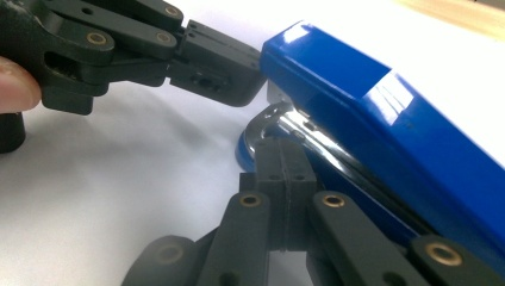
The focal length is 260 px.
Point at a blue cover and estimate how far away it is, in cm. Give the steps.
Pixel: (362, 103)
Endpoints: (373, 172), (431, 107)
Size in the image = sqrt((431 - 373)**2 + (172 - 107)**2) = 87 px
Real size ~ 2.7 cm
Distance = focal length * real size / size in the image = 260 * 2.7 / 87 = 8.1 cm
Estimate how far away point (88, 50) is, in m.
0.08
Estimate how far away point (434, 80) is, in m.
0.16
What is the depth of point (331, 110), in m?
0.09
